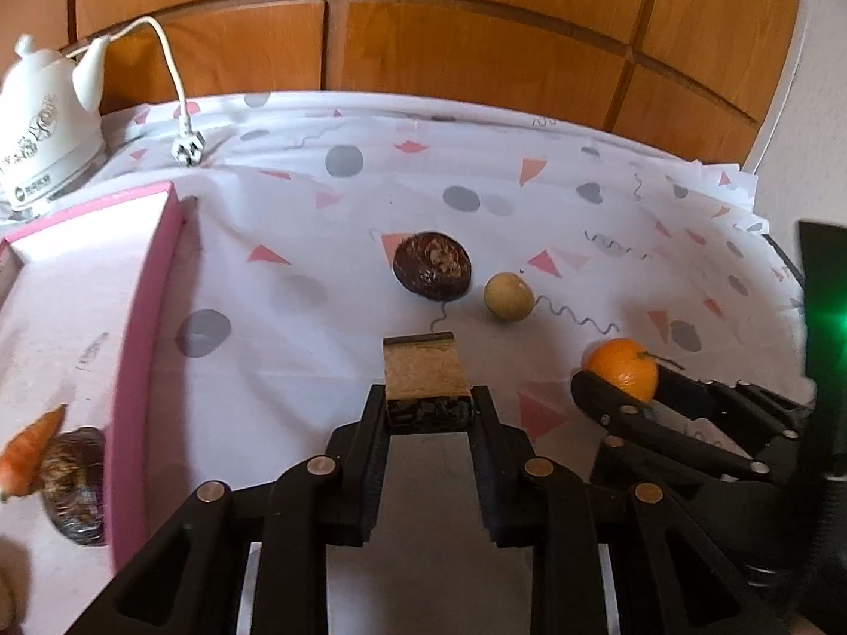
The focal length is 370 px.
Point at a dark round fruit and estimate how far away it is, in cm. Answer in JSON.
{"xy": [431, 263], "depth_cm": 19.4}
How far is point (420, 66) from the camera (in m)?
0.365
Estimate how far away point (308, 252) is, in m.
0.209
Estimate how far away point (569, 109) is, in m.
0.417
